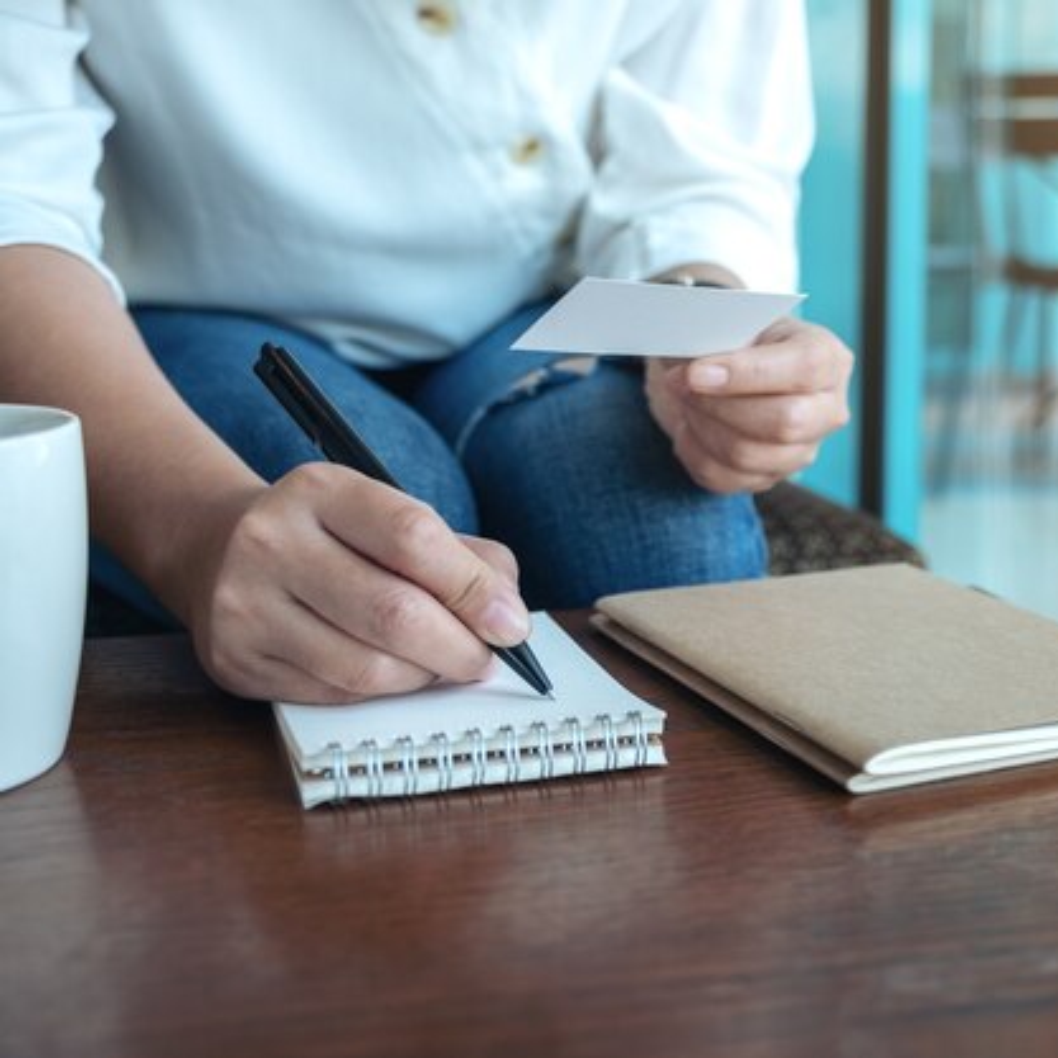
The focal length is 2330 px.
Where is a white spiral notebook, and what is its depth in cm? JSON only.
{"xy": [475, 731], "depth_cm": 62.0}
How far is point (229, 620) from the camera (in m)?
0.65
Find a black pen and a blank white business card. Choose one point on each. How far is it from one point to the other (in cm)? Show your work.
Black pen: pixel (359, 460), depth ≈ 68.4 cm
Blank white business card: pixel (653, 318), depth ≈ 67.9 cm
Difference in the image plane ≈ 9.6 cm
Depth difference = 68.4 - 67.9 = 0.5 cm
Straight-line distance = sqrt(difference in the image plane^2 + depth difference^2) = sqrt(9.6^2 + 0.5^2) = 9.6 cm
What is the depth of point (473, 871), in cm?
57.0
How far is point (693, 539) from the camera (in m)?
0.87
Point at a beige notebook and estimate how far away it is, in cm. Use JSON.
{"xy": [907, 673], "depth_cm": 67.3}
